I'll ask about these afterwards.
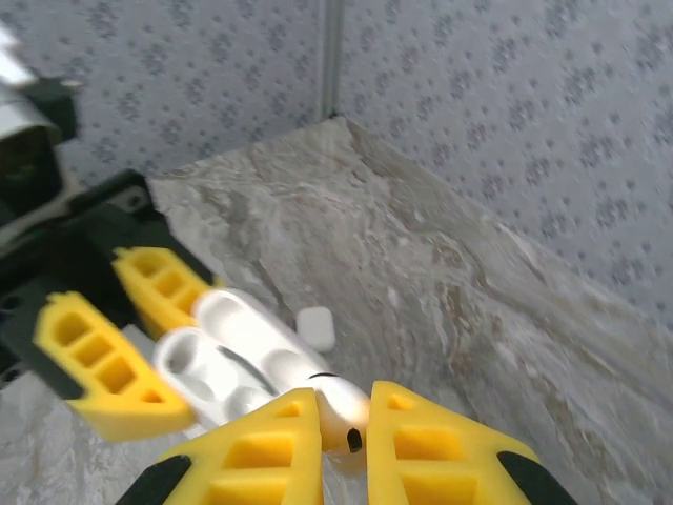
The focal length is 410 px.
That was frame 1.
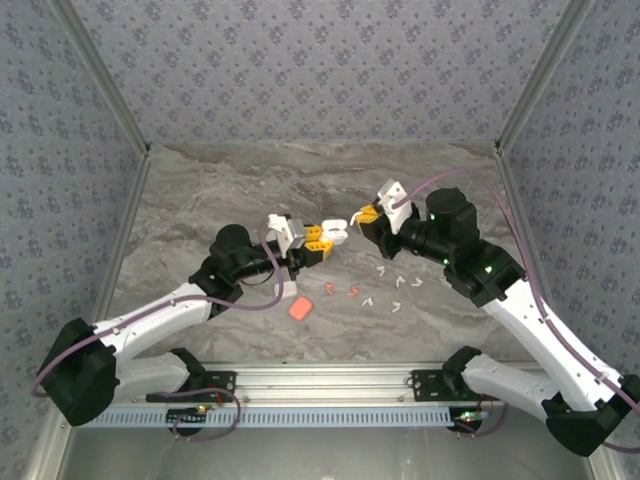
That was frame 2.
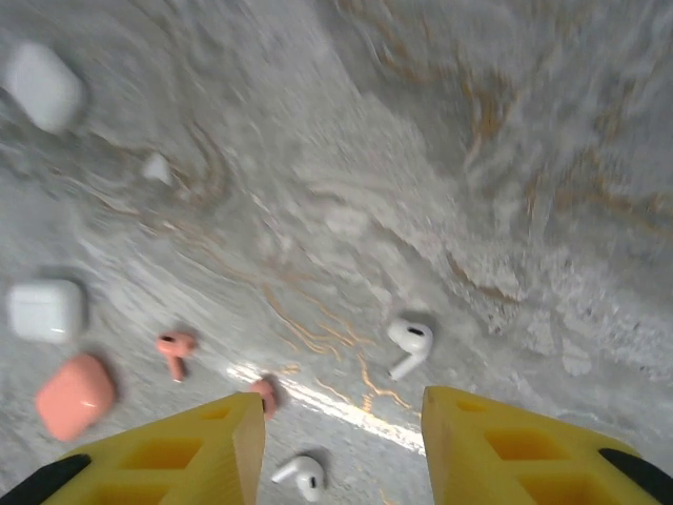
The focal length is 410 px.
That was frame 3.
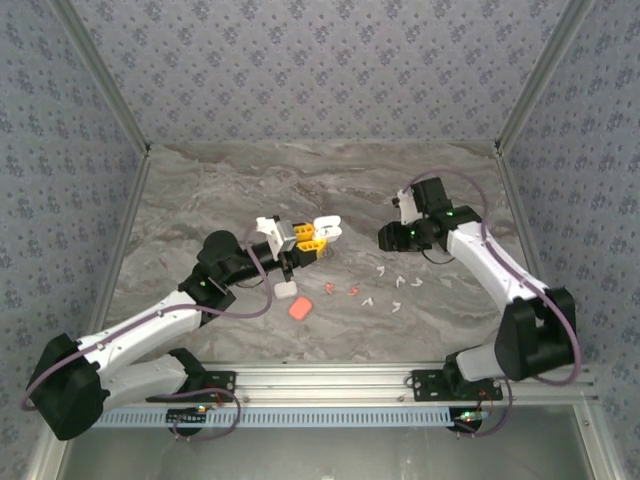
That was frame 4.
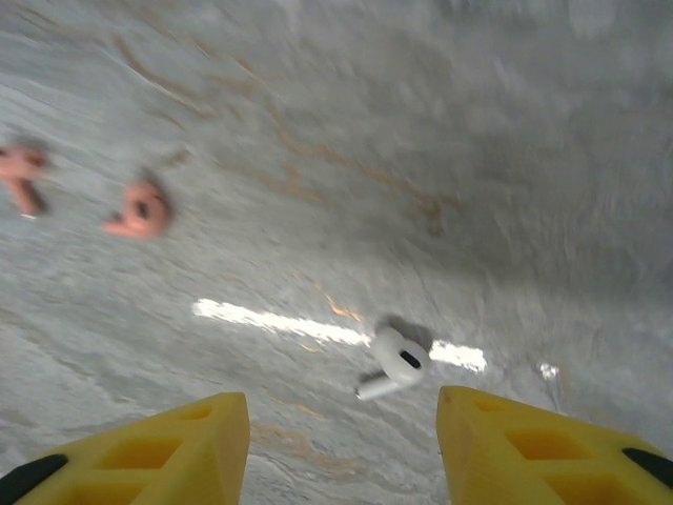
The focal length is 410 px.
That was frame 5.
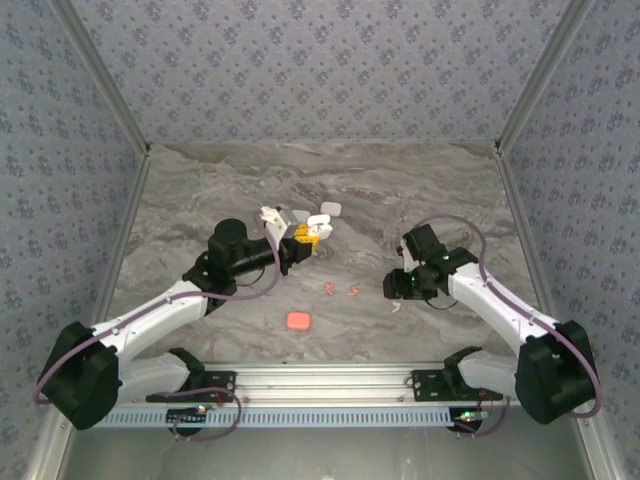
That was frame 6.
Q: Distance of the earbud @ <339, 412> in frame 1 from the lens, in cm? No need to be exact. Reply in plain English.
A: Maybe 9 cm.
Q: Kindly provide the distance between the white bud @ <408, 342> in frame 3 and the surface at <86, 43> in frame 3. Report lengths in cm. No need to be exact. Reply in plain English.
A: About 29 cm, straight-line.
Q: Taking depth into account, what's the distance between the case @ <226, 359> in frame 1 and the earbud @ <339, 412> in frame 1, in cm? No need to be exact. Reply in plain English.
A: Somewhere around 6 cm.
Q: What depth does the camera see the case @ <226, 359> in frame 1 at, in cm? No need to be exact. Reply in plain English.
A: Its depth is about 13 cm.
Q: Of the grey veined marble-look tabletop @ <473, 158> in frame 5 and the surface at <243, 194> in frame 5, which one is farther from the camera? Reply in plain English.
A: the surface at <243, 194> in frame 5
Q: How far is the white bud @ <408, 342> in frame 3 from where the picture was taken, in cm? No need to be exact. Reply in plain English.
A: Estimated at 20 cm.
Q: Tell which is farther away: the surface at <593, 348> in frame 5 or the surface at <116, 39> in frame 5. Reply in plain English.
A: The more distant is the surface at <116, 39> in frame 5.
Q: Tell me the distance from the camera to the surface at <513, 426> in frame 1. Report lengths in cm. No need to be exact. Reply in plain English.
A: It's about 43 cm away.
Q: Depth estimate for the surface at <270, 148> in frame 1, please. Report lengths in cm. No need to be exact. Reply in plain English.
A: Somewhere near 78 cm.
